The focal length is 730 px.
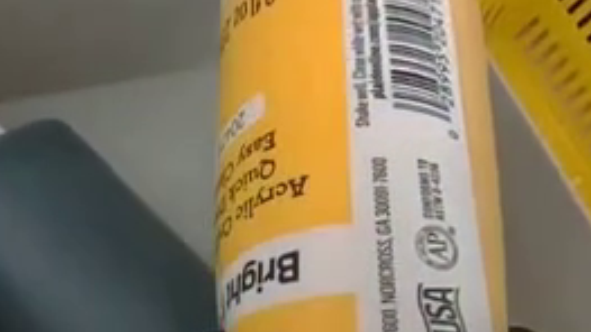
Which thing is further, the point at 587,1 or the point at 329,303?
the point at 587,1

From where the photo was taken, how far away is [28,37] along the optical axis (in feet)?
0.592

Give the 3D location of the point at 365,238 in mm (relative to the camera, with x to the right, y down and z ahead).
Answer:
(9, 9, 92)

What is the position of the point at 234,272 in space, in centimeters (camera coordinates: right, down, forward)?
(-0.8, 1.5, 10.0)

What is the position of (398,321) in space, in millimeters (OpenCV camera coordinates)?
(12, 19, 86)

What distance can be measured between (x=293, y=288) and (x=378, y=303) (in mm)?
11

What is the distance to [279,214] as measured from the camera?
3.85 inches

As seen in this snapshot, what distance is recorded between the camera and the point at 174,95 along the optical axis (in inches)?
8.62

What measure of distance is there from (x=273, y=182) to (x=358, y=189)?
12 millimetres

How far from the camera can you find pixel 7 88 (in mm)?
190

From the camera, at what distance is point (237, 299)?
97mm

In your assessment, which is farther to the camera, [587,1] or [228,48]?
[587,1]

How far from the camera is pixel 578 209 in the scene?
162 millimetres

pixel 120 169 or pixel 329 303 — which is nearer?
pixel 329 303

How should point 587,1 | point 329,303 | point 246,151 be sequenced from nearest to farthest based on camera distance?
point 329,303
point 246,151
point 587,1

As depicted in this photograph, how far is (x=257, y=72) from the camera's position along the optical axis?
113mm

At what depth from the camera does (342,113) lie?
0.102 m

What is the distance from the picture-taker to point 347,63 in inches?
4.20

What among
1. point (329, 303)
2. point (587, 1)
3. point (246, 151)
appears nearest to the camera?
point (329, 303)

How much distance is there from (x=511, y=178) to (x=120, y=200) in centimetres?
8.9

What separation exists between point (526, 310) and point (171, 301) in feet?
0.266

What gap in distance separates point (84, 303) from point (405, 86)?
76 millimetres

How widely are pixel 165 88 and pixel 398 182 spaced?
5.29 inches
